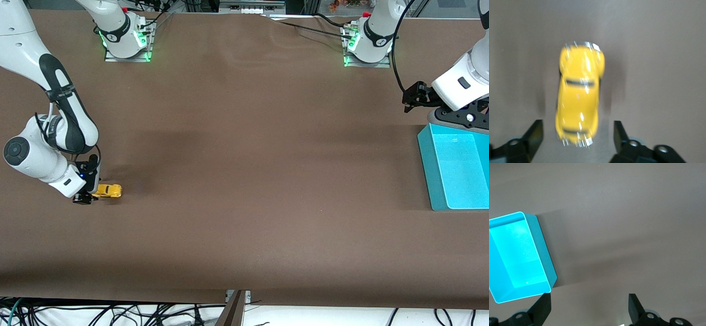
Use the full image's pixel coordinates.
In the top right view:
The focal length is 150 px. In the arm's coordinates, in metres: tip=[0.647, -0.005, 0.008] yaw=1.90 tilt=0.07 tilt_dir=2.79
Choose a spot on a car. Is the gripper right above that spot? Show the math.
Car: pixel (580, 99)
Where the gripper would land: (579, 126)
Offset right in the picture ≈ 0.002 m
Offset up in the picture ≈ 0.036 m
Picture right, in the arm's axes = (cos(yaw), sin(yaw)) = (cos(1.90), sin(1.90)) = (-0.323, 0.946)
Picture up, in the arm's axes = (-sin(yaw), cos(yaw)) = (-0.946, -0.323)
Move = offset right * picture right + offset up * picture up = 0.002 * (-0.323, 0.946) + 0.036 * (-0.946, -0.323) = (-0.035, -0.010) m
New position = tip + move = (0.647, -0.005) + (-0.035, -0.010) = (0.612, -0.015) m
Length of the move = sqrt((-0.035)^2 + (-0.010)^2) = 0.036 m
Lined up (within 0.02 m)? 0.036 >= 0.02, so no
